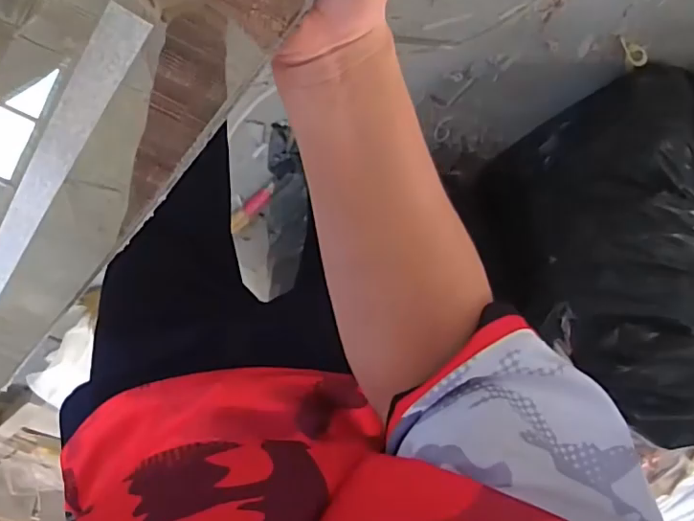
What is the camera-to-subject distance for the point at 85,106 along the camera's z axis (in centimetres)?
27.3

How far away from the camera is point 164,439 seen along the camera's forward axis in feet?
1.462

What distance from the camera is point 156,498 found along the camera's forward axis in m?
0.311

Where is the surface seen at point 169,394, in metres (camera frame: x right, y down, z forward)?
(-0.143, 0.116, 0.477)

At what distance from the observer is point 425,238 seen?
314 millimetres

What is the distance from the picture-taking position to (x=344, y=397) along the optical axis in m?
0.478

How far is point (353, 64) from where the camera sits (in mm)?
273

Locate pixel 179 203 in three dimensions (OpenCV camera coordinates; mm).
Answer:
(-181, -61, 619)

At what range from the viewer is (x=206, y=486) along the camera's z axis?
313 millimetres

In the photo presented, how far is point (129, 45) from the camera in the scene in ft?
0.823

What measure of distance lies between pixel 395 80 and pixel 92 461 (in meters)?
0.402

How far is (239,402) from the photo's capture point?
0.460m

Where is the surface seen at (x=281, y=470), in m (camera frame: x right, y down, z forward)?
(-0.030, 0.122, 0.328)
